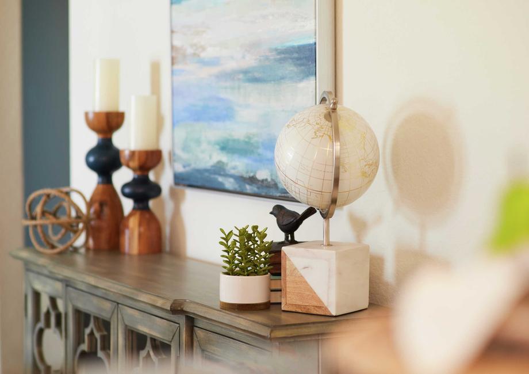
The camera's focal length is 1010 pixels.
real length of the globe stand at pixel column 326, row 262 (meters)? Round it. Around 0.3 meters, longest side.
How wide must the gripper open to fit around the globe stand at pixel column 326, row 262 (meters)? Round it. It's about 0.1 meters across.
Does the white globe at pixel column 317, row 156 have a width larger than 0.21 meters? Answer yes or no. no
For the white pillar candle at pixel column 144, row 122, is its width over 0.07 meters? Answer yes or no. no
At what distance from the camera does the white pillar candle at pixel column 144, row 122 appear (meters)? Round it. The white pillar candle at pixel column 144, row 122 sits about 1.7 meters away.
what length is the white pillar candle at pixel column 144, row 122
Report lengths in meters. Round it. Probably 0.1 meters.
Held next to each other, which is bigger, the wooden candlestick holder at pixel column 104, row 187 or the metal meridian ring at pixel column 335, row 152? In real life, the wooden candlestick holder.
